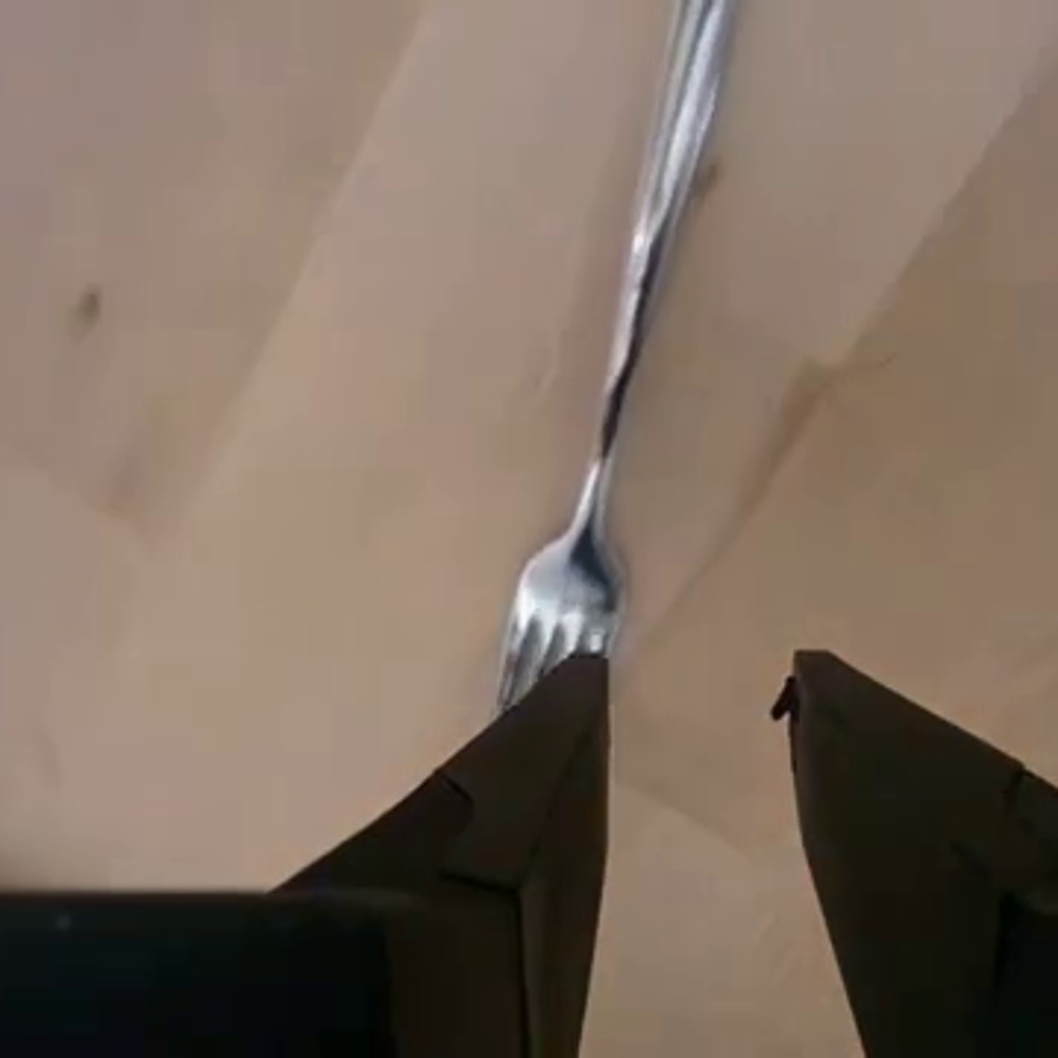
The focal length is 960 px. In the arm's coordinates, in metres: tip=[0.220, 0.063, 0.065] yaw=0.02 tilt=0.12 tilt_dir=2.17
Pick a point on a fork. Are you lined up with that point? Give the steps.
Fork: at (606, 442)
Where the gripper would land: (703, 543)
Gap right in the picture ≈ -0.019 m
Gap up in the picture ≈ 0.019 m
Picture right, in the arm's axes = (cos(yaw), sin(yaw)) = (cos(0.02), sin(0.02)) = (1.000, 0.020)
Picture up, in the arm's axes = (-sin(yaw), cos(yaw)) = (-0.020, 1.000)
Move = gap right × picture right + gap up × picture up = -0.019 × (1.000, 0.020) + 0.019 × (-0.020, 1.000) = (-0.019, 0.019) m
Target = tip + move = (0.220, 0.063) + (-0.019, 0.019) = (0.201, 0.082) m
Distance to move = √((-0.019)² + 0.019²) = 0.027 m
Lined up (within 0.02 m)? 0.027 ≥ 0.02, so no
